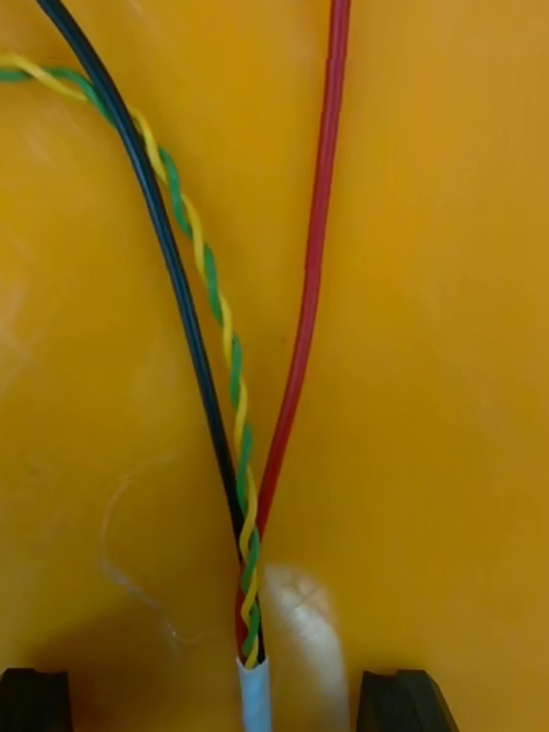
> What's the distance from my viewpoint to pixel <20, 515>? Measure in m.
0.088 m
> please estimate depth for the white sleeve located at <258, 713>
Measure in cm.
9.7 cm
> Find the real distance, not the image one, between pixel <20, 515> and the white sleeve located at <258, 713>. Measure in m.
0.047 m
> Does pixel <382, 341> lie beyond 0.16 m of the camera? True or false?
false
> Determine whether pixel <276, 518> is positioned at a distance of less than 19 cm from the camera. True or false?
true
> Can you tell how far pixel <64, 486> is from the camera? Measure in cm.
8.7 cm
